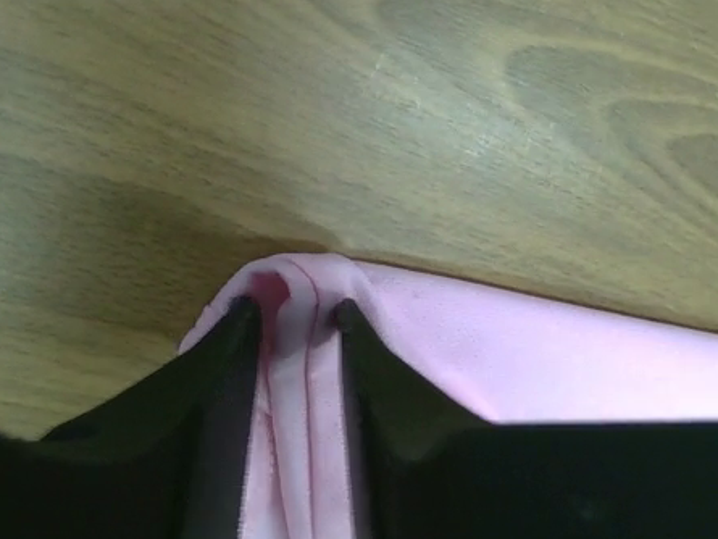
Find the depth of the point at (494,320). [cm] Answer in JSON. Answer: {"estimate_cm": 17.4}
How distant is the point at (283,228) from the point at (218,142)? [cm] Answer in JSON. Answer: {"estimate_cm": 2.5}
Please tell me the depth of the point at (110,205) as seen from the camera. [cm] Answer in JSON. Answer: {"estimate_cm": 13.4}
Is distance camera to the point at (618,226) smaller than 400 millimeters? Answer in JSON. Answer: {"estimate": true}
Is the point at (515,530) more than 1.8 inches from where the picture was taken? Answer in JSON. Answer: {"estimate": false}
